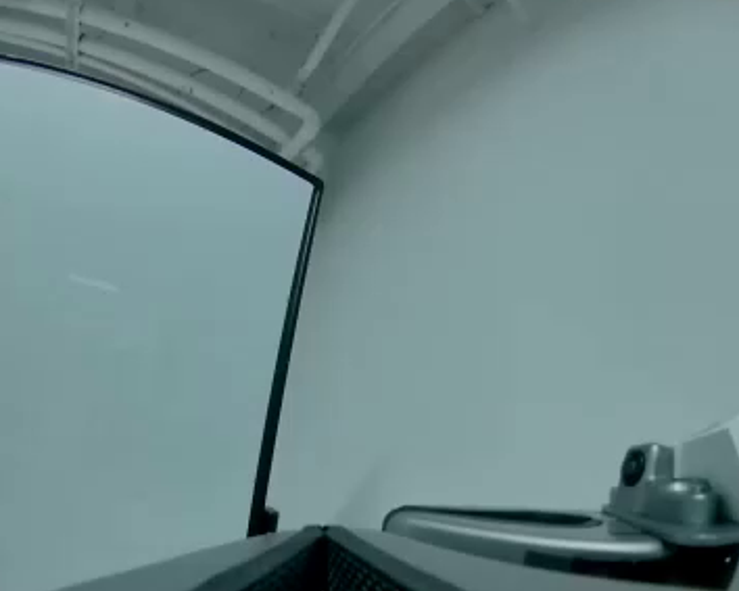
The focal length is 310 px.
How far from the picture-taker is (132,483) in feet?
0.869

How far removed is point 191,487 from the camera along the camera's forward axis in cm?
30.7

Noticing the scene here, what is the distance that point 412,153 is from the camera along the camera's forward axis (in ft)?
4.697

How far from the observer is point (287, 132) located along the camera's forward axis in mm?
1750

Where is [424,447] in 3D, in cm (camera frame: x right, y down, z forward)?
(16.8, 42.2, 82.3)

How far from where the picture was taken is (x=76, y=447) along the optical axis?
0.236 metres

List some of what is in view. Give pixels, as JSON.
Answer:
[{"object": "whiteboard", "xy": [1, 337]}]

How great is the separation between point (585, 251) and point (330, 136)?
79.52 inches

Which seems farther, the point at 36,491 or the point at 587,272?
the point at 587,272

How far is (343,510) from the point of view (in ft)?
3.105

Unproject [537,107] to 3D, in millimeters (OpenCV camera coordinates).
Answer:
(557, -631, 974)

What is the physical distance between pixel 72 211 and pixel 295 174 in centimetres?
36.0

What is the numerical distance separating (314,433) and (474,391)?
78.2 cm

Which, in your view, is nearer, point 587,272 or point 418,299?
point 587,272

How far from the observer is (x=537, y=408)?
2.105 feet

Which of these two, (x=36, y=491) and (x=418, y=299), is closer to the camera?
(x=36, y=491)

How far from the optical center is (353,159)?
1925mm

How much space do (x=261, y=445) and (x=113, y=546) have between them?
0.240m
